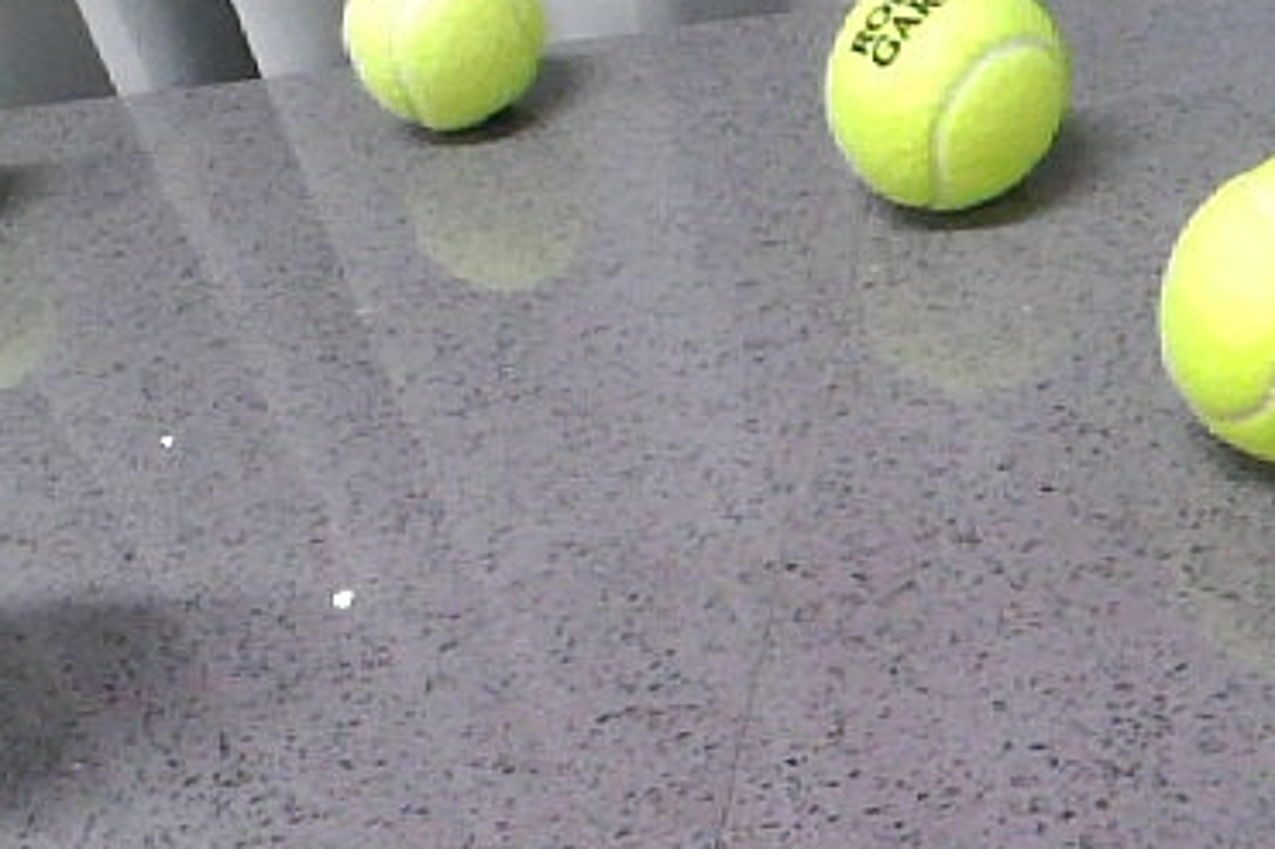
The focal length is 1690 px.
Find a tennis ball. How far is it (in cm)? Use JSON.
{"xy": [946, 87], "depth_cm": 45.2}
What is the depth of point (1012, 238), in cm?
47.5
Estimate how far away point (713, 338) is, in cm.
46.4
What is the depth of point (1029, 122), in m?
0.47
